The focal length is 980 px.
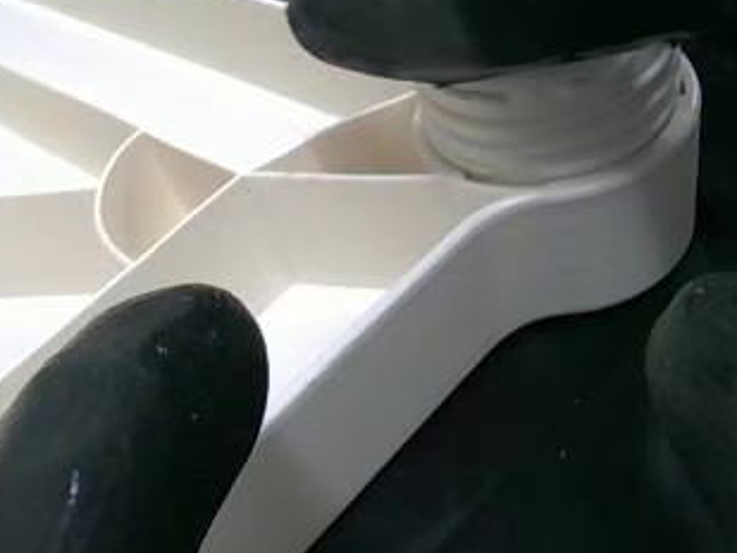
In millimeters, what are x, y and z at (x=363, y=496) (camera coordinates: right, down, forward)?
(-1, 40, 175)

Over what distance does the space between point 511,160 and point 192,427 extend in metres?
0.105

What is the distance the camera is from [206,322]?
9.2 cm

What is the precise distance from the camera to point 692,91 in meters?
0.178

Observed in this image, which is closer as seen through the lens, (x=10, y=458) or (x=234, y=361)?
(x=10, y=458)

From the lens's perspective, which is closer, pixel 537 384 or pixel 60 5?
pixel 537 384

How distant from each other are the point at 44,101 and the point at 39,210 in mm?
55

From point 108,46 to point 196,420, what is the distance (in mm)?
225

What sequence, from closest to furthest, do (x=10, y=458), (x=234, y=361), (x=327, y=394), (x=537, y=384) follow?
(x=10, y=458) < (x=234, y=361) < (x=327, y=394) < (x=537, y=384)

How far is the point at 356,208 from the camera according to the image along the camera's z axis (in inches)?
7.52

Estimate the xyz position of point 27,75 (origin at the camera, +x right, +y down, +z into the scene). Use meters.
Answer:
(-0.092, -0.054, 0.262)

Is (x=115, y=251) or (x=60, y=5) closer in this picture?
(x=115, y=251)

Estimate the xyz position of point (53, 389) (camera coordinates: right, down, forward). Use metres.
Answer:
(-0.025, 0.009, 0.076)

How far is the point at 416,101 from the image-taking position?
185 millimetres

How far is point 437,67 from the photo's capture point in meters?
0.150

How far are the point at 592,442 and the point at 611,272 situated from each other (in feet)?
0.110

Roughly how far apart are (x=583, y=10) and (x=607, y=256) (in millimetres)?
60

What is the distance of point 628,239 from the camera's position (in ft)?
0.590

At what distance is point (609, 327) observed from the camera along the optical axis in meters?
0.187

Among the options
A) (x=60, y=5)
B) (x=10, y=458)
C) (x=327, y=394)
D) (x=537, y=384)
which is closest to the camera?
(x=10, y=458)

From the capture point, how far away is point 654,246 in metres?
0.183

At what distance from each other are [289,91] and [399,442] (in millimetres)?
105

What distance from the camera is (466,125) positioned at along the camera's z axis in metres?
0.172
